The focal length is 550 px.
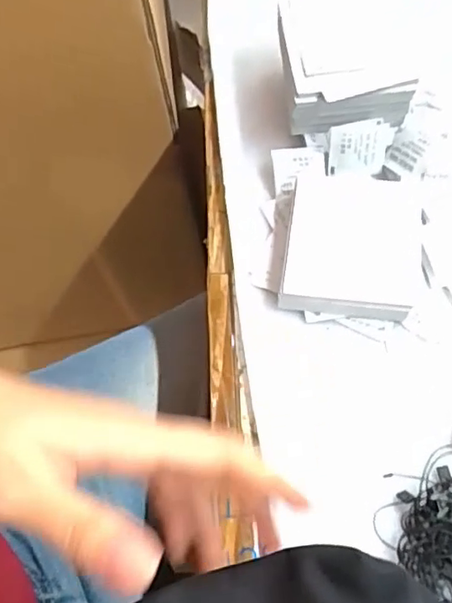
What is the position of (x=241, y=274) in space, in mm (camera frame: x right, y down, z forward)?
(13, -19, 415)

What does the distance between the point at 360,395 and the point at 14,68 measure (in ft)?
1.111

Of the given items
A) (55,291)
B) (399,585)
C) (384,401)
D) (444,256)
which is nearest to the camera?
(399,585)

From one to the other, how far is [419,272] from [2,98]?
1.127ft

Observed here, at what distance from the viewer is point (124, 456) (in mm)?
203

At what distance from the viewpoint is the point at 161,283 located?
0.675 meters

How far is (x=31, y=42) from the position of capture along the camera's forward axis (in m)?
0.408

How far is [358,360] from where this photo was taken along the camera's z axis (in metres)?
0.373

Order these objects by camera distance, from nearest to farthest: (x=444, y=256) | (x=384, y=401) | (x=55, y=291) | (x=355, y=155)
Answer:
(x=384, y=401)
(x=444, y=256)
(x=355, y=155)
(x=55, y=291)

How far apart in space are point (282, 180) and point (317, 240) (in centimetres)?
6.5

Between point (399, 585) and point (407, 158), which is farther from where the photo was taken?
point (407, 158)

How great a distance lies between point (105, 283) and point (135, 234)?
0.077 m

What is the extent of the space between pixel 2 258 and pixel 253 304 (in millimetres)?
341

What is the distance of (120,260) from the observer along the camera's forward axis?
66.9 cm

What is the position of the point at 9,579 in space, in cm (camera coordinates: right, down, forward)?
(-12.4, 16.0, 31.5)

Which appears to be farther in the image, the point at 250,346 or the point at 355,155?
the point at 355,155

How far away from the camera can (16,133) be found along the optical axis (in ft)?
1.627

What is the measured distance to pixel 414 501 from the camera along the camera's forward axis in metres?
0.313

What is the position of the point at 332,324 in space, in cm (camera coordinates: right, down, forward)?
(7.5, 1.6, 38.5)

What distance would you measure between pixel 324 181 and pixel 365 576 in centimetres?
30.6

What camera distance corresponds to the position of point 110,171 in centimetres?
54.2

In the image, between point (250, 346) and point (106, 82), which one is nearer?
point (250, 346)

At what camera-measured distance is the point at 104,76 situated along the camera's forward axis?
44.0 centimetres
